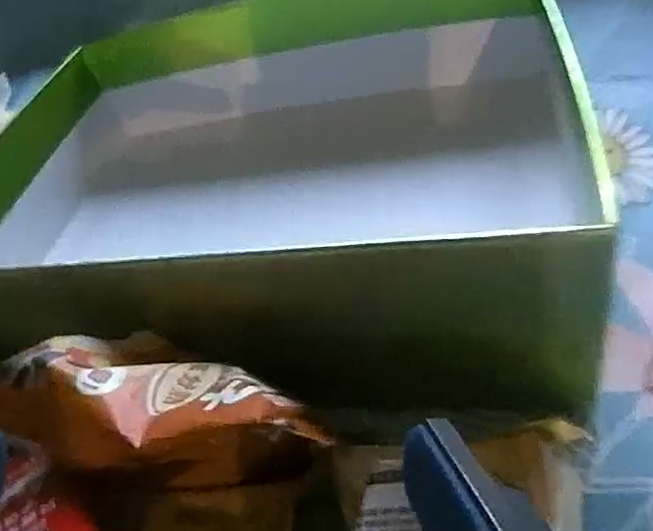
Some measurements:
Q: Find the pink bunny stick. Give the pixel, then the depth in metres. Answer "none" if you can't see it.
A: none
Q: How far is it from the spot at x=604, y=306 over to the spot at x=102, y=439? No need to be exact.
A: ~0.13 meters.
